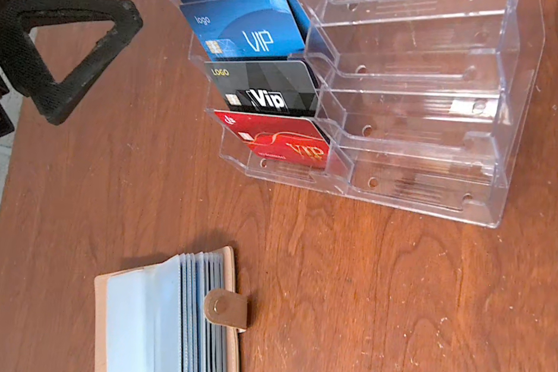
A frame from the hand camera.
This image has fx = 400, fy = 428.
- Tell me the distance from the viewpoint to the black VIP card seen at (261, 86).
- Depth: 24.5cm.
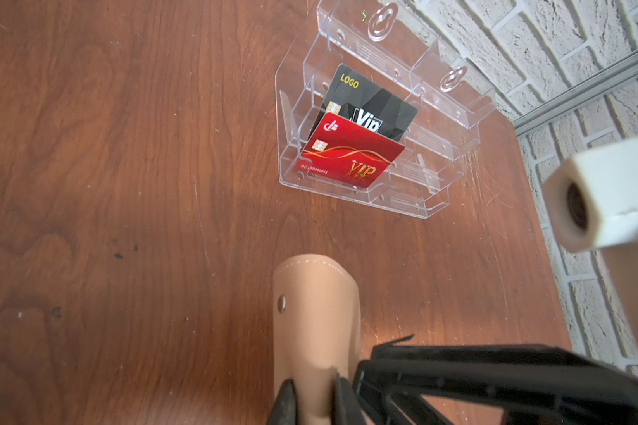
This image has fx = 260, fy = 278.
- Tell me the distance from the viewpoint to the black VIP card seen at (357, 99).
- Depth: 19.3cm.
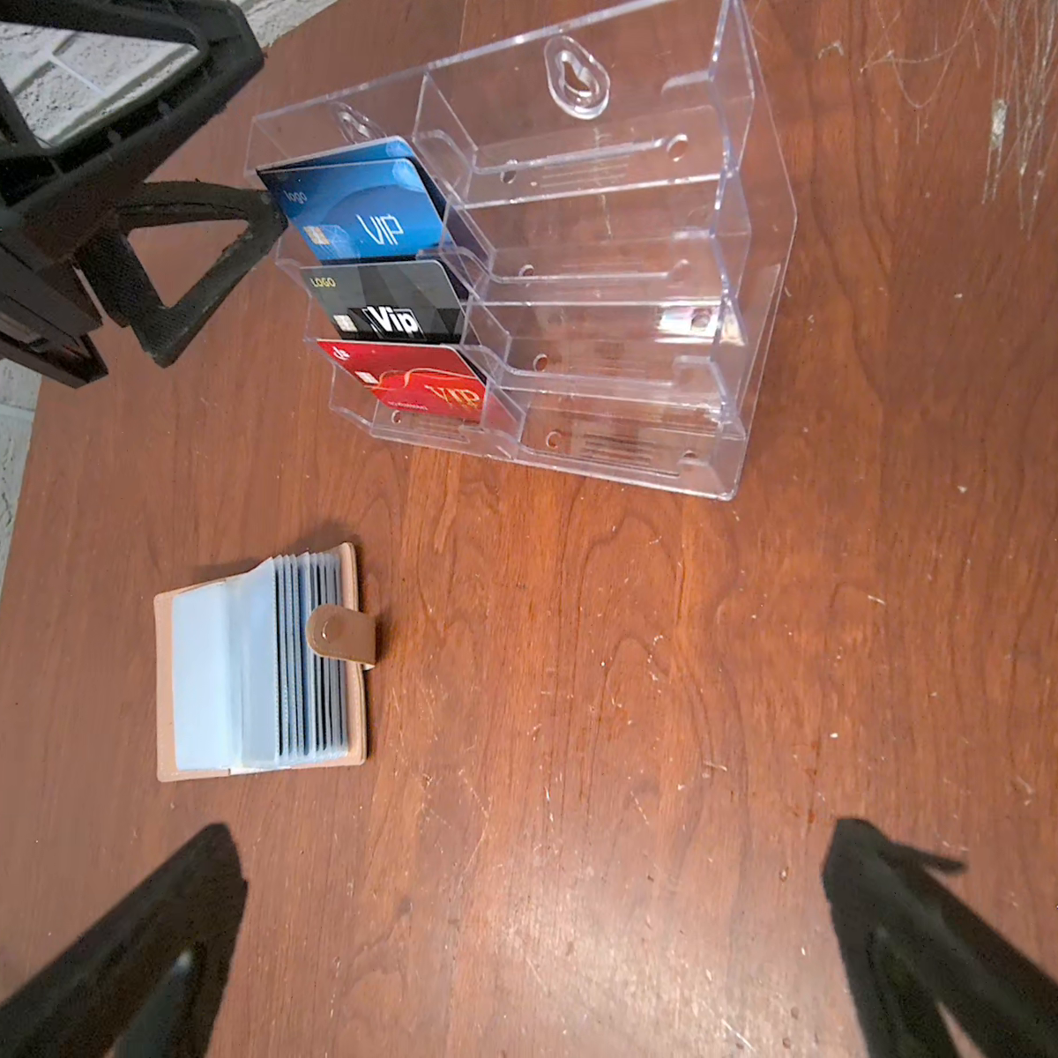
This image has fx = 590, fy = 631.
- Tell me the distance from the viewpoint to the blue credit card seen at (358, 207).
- Depth: 21.7cm.
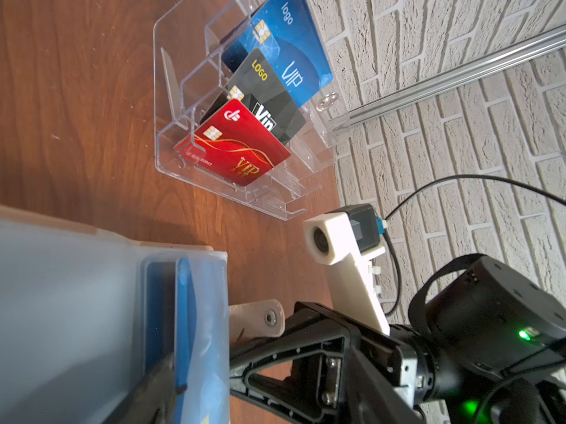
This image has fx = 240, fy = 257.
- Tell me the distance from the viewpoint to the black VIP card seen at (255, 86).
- Depth: 16.0cm.
